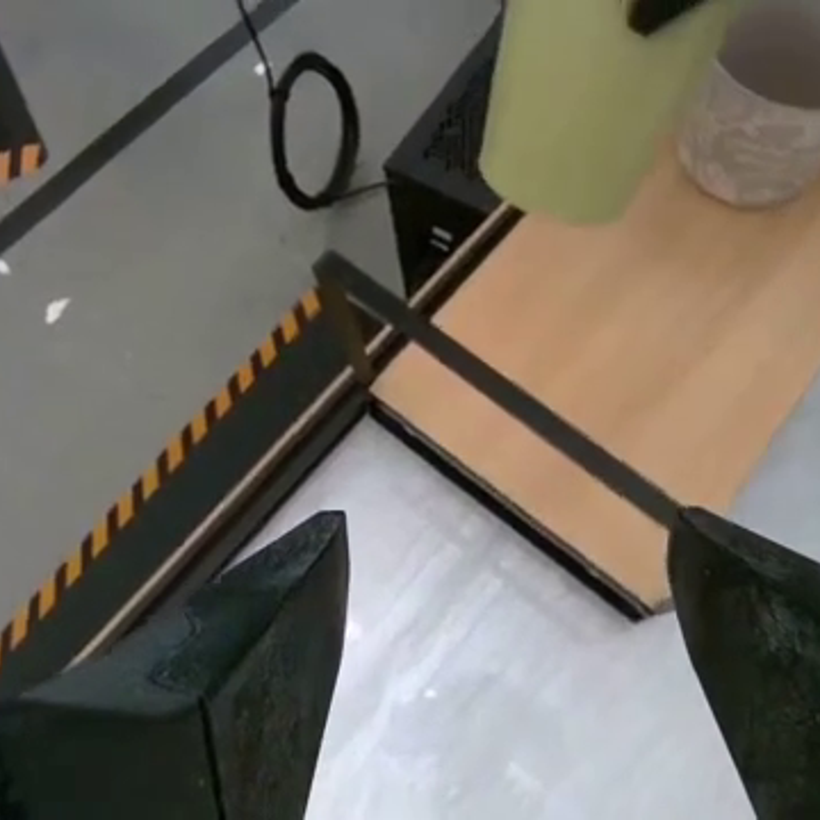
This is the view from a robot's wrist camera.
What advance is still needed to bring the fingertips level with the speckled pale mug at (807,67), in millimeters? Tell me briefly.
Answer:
367 mm ahead.
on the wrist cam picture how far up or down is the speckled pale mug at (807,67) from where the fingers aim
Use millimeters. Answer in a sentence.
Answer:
Move 101 mm up.
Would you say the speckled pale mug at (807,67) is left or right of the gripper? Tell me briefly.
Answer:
Right.
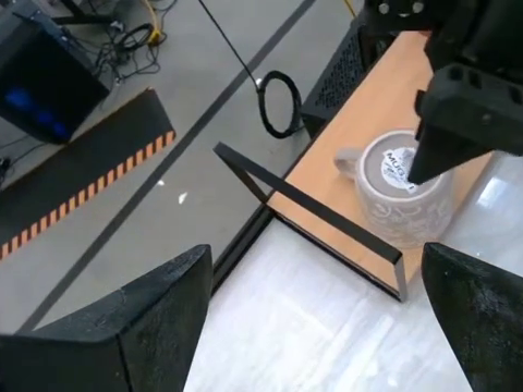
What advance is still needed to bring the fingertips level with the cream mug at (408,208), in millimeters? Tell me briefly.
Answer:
199 mm ahead.
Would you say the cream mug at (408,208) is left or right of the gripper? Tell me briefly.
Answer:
Right.
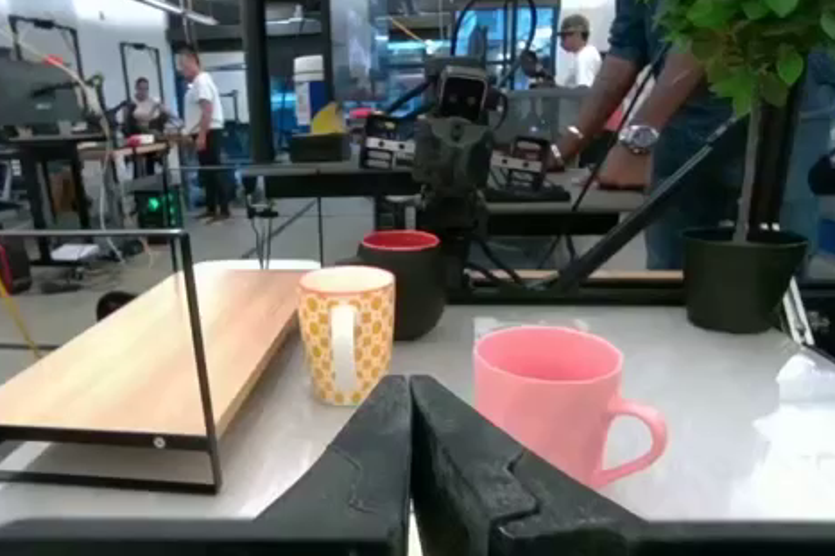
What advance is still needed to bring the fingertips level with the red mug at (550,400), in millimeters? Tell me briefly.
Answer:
195 mm ahead.
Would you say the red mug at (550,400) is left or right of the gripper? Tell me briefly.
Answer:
Right.
